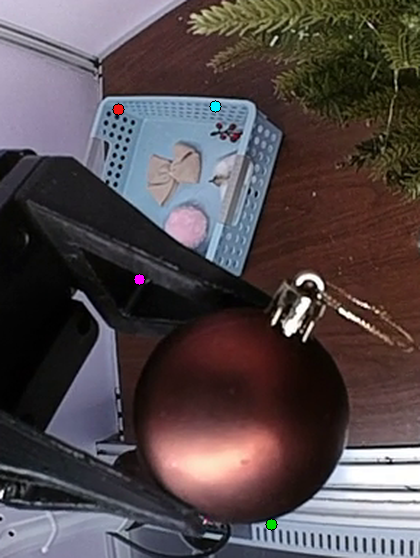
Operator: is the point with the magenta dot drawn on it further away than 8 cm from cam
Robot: yes
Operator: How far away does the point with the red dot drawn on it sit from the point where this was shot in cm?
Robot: 71.3 cm
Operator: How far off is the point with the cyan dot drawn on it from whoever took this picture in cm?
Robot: 57.9 cm
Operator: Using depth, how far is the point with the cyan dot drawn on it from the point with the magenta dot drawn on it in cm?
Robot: 47.2 cm
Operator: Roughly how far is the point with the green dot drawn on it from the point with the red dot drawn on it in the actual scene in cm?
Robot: 62.0 cm
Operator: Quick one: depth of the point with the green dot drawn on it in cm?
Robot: 53.7 cm
